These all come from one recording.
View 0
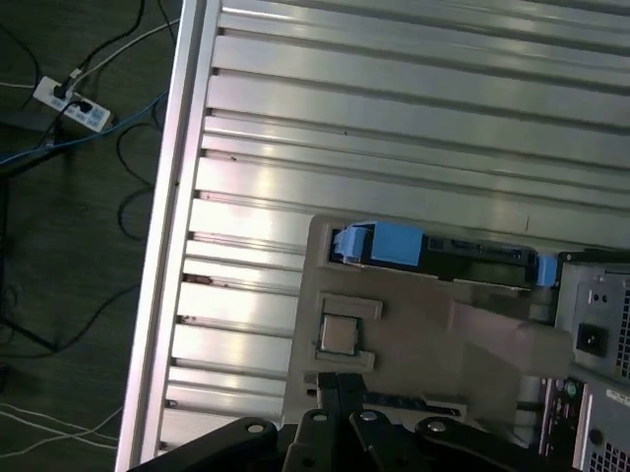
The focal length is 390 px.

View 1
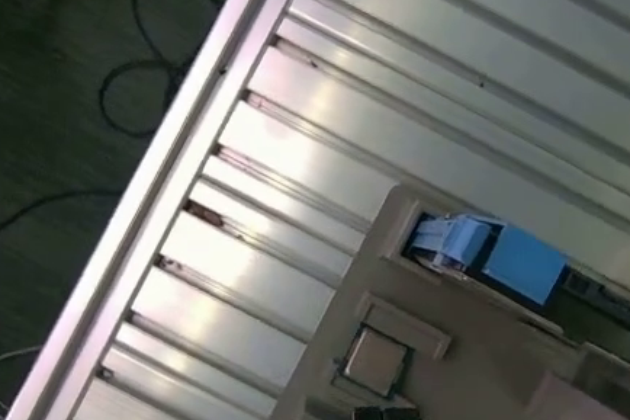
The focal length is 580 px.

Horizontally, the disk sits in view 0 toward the right.
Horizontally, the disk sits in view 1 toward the right.
